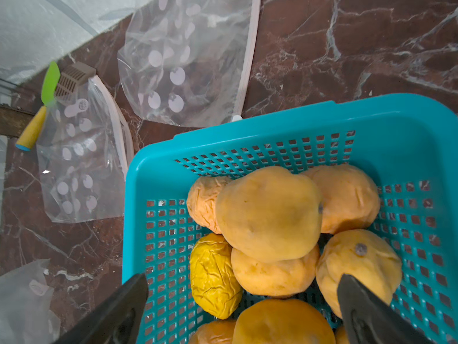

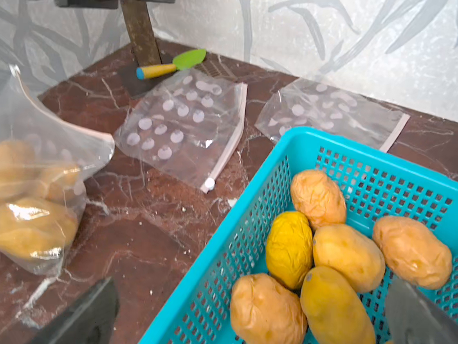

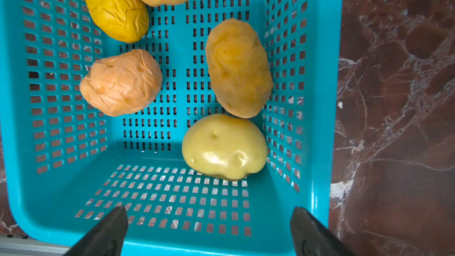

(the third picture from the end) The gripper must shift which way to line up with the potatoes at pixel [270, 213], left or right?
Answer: right
